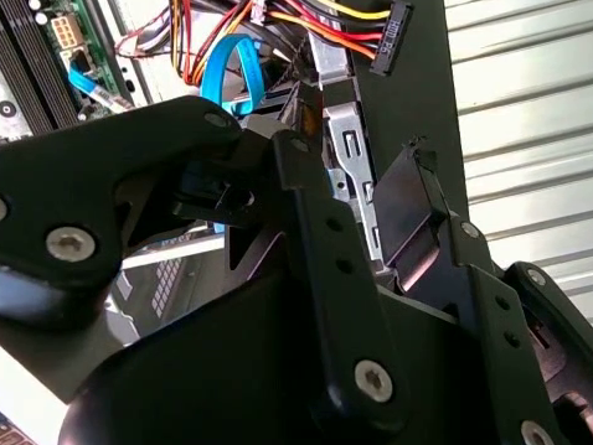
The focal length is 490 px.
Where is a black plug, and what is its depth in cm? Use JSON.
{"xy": [386, 32], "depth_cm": 16.1}
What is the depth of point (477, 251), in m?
0.115
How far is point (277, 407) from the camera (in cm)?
6.4
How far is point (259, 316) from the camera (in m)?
0.075
